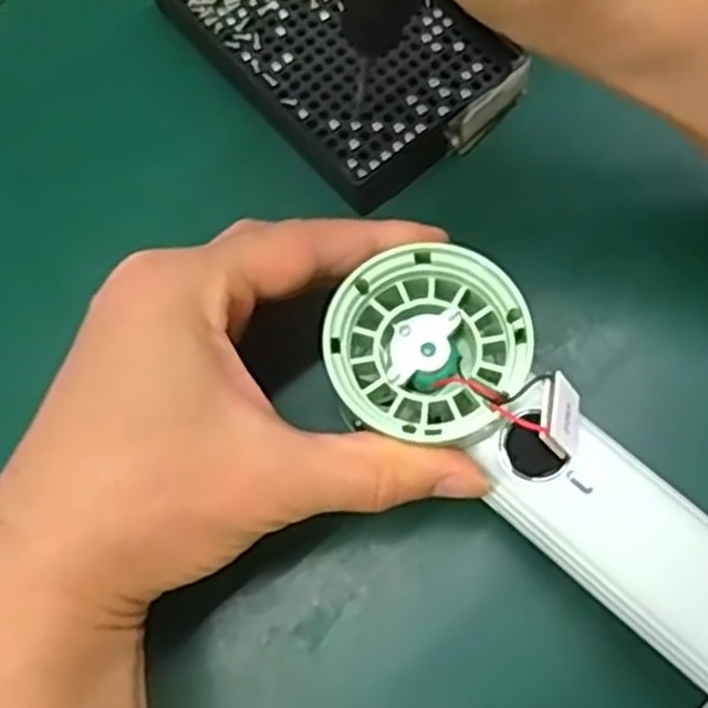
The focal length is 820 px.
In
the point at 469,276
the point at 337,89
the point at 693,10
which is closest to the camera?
the point at 693,10

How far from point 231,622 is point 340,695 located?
0.142 feet

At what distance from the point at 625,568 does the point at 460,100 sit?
0.619 feet

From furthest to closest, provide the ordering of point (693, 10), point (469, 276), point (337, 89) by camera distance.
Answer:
1. point (337, 89)
2. point (469, 276)
3. point (693, 10)

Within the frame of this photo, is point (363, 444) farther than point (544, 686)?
No

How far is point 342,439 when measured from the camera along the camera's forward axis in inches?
9.15

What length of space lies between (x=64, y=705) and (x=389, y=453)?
10.4 centimetres

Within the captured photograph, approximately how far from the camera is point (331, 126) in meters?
0.321

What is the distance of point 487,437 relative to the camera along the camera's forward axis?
9.77 inches

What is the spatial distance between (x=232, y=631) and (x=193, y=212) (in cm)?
16.8

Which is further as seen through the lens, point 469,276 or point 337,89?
point 337,89

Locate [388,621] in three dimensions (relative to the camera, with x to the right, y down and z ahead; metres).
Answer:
(0.012, 0.090, 0.276)

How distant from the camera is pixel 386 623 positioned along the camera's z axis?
0.276 metres

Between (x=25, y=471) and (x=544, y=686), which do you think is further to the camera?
(x=544, y=686)

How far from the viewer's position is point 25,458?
0.720 feet

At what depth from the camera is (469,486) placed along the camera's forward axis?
0.240 m

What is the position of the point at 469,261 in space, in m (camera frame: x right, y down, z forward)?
(0.036, -0.029, 0.252)

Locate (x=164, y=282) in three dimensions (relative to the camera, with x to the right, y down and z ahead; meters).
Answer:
(-0.050, -0.019, 0.223)

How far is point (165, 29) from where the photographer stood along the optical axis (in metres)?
0.362

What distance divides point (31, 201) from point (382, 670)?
9.12 inches

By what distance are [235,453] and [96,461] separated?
0.034 meters

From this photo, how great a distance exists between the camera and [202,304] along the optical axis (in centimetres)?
22.6

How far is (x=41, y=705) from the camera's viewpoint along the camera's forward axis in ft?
0.679
